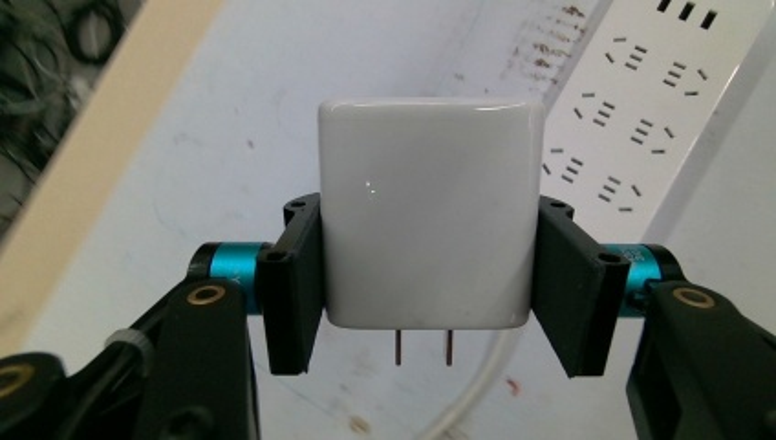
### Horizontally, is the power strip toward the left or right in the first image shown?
right

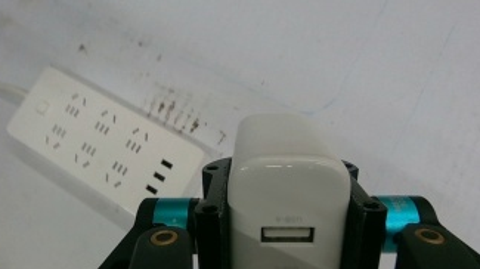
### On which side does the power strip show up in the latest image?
left

